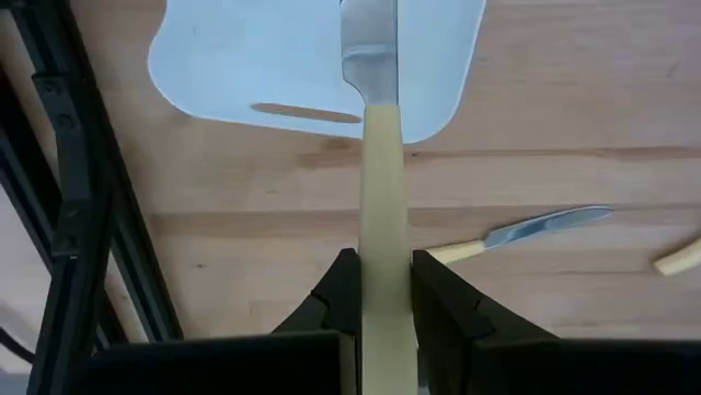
Input: Give me the range from the camera to the cream-handled knife @ (378, 165). Report lengths in metres.
Output: 0.110 metres.
Input: For the spot at pixel (450, 188) and the tub @ (275, 66), which is farther from the camera?
Output: The spot at pixel (450, 188).
Input: what is distance of the spot at pixel (634, 155) to the camera
Report lengths in metres.
Output: 0.266 metres.
